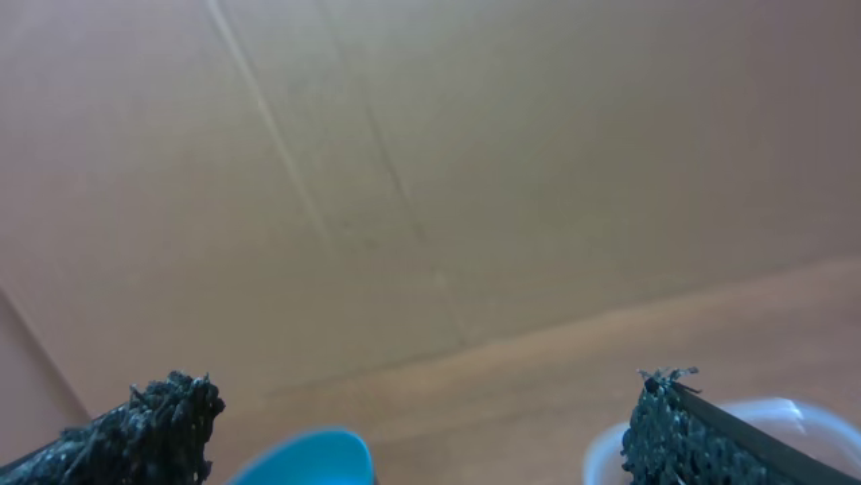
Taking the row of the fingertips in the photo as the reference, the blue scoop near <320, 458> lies below it.
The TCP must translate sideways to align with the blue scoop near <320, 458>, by 10 cm to the left.
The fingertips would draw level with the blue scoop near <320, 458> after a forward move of 21 cm.
